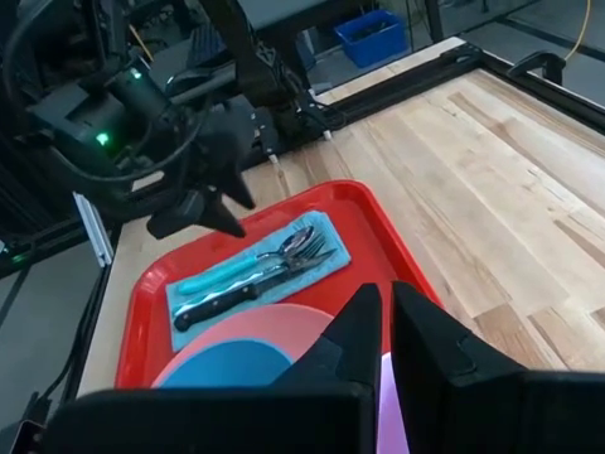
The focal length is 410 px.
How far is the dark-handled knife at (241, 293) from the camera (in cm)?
49.9
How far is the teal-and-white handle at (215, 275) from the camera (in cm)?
54.0
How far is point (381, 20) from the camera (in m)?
3.283
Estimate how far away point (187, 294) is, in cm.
53.5
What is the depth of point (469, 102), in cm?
67.9
